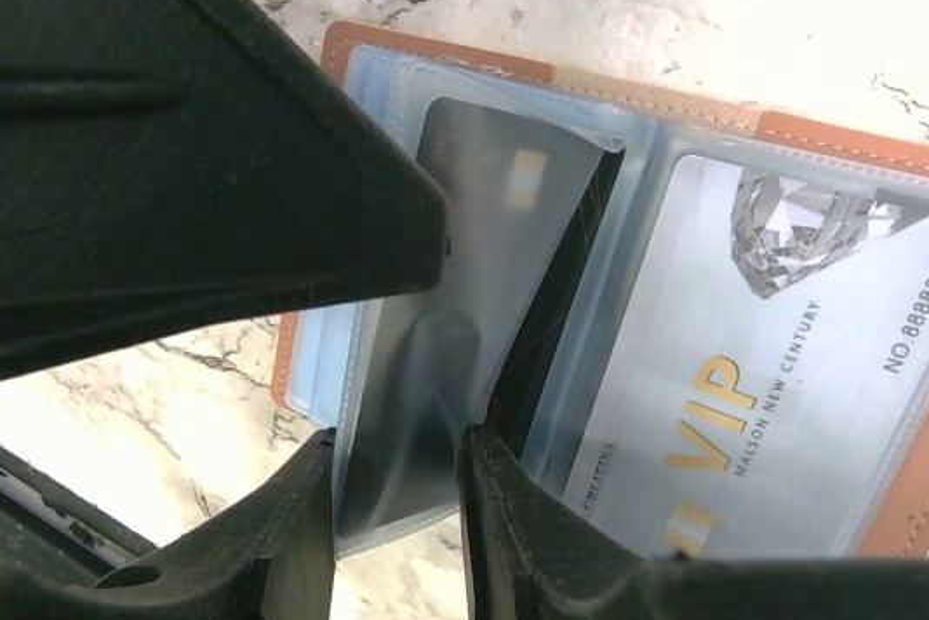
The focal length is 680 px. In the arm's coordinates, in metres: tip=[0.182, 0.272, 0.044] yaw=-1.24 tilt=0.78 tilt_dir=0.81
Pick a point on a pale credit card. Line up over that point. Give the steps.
Pale credit card: at (797, 307)
Where the gripper would land: (410, 446)
Offset right in the picture ≈ 0.074 m
Offset up in the picture ≈ 0.031 m
Picture right, in the arm's axes = (cos(yaw), sin(yaw)) = (cos(-1.24), sin(-1.24)) = (0.325, -0.946)
Picture up, in the arm's axes = (-sin(yaw), cos(yaw)) = (0.946, 0.325)
Move = offset right × picture right + offset up × picture up = 0.074 × (0.325, -0.946) + 0.031 × (0.946, 0.325) = (0.053, -0.060) m
New position = tip + move = (0.182, 0.272) + (0.053, -0.060) = (0.235, 0.212) m
Distance to move = √(0.053² + (-0.060)²) = 0.080 m
Already lined up (within 0.02 m)? 0.080 ≥ 0.02, so no
